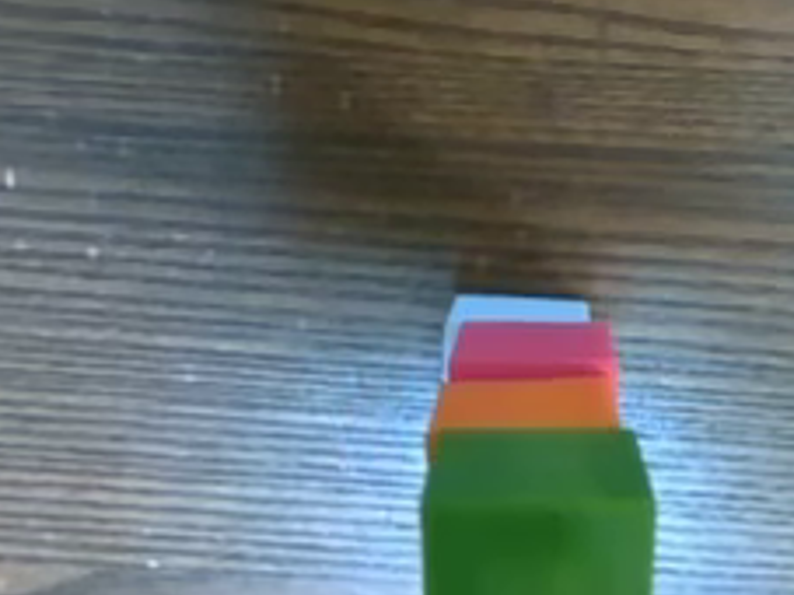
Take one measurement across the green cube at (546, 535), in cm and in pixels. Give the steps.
Real size ~ 2.6 cm
Edges: (424, 535), (652, 535)
Apparent size = 652 - 424 = 228 px
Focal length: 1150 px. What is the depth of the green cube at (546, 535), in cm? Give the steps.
Depth = focal length * real size / apparent size = 1150 * 2.6 / 228 = 13.1 cm
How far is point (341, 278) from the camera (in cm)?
22.1
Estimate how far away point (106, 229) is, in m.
0.218
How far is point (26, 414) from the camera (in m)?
0.229
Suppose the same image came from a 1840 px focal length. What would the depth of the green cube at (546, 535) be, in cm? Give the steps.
Depth = focal length * real size / apparent size = 1840 * 2.6 / 228 = 21.0 cm
